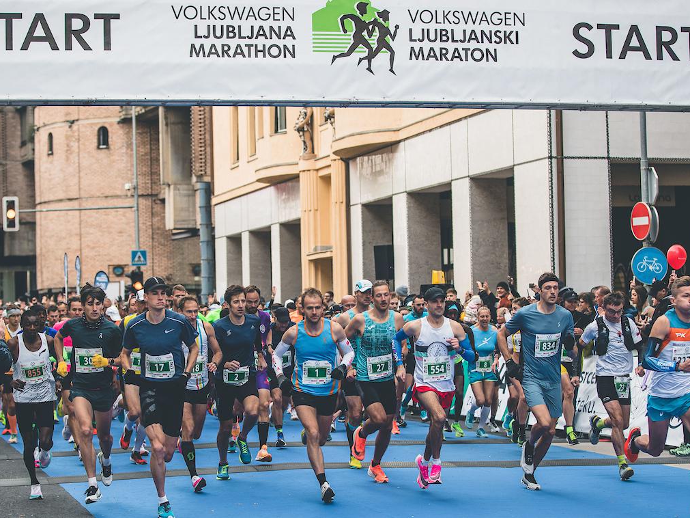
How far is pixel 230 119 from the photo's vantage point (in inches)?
1756

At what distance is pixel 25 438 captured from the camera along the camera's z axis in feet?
39.1

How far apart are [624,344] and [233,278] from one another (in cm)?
3606

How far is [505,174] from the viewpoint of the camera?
2495 cm

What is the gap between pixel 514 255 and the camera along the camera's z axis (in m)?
26.7

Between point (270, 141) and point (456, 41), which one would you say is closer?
point (456, 41)

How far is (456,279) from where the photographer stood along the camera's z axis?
26.5 metres

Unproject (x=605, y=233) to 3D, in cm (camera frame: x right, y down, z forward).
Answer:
(523, -51, 2250)

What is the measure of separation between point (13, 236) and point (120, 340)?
215ft

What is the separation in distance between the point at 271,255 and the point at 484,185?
17.5 meters

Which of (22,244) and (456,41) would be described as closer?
(456,41)

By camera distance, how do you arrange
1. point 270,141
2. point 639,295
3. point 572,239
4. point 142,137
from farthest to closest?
1. point 142,137
2. point 270,141
3. point 572,239
4. point 639,295

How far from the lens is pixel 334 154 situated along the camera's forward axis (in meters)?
32.1

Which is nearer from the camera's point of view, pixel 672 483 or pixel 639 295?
pixel 672 483

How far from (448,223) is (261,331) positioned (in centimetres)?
1847

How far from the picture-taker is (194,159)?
4811 centimetres

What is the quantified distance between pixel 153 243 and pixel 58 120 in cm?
910

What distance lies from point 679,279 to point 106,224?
52.4 m

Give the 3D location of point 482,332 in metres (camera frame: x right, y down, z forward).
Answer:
(1.97, 1.05, 16.04)

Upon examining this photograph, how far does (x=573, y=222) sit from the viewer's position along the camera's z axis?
2232 centimetres

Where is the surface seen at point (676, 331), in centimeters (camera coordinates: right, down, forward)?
(303, 67, 1029)

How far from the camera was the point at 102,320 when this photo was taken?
37.6ft

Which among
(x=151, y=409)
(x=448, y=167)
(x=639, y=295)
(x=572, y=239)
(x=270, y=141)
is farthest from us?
(x=270, y=141)
